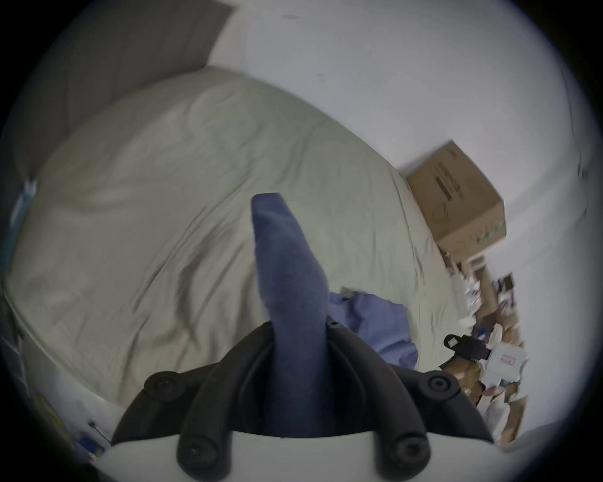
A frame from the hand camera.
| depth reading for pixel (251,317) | 19.8 cm. |
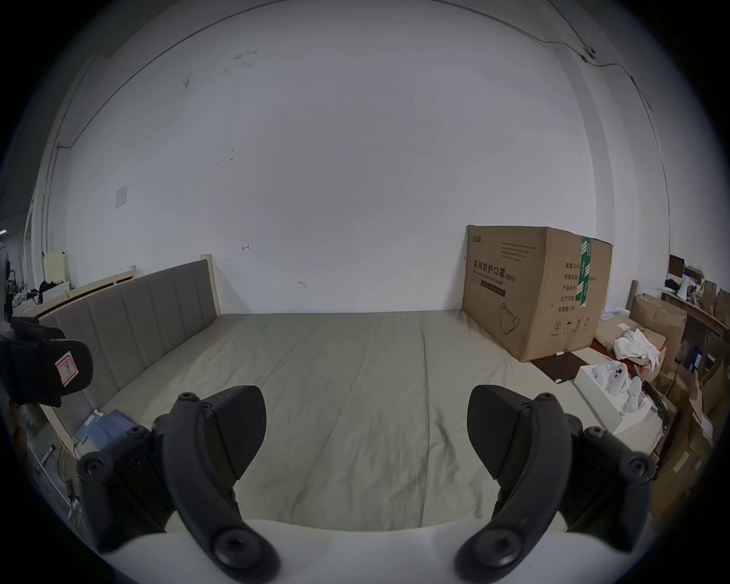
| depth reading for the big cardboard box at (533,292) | 60.7 cm. |
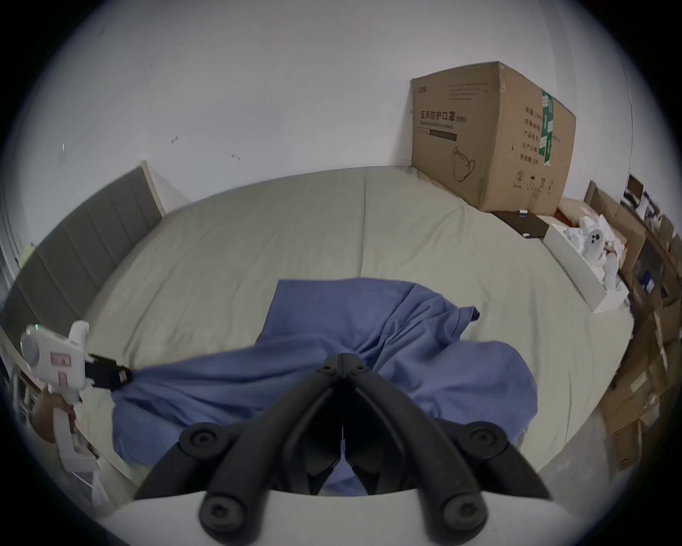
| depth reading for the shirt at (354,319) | 26.6 cm. |
